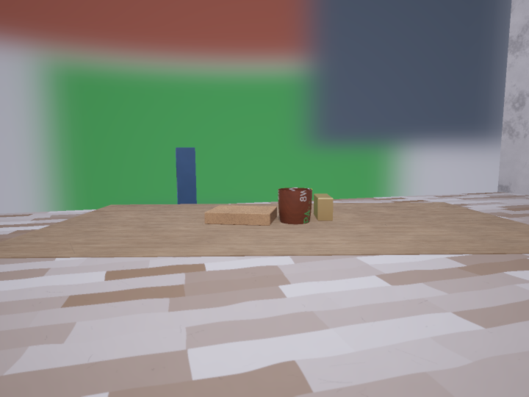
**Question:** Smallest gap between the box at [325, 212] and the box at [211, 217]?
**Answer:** Around 6.1 centimeters

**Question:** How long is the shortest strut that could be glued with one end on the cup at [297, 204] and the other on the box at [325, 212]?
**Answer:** Around 1.0 centimeters

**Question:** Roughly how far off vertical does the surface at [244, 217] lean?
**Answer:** Around 0 deg

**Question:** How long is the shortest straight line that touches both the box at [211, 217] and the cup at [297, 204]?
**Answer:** Around 0.8 centimeters

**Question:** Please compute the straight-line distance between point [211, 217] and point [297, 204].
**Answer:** Around 12.6 centimeters

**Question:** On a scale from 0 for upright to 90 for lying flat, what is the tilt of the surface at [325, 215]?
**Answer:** Around 0 deg

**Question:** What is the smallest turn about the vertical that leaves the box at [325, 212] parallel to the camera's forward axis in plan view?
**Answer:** Around 2 deg

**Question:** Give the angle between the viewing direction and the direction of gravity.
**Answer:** Around 83 deg

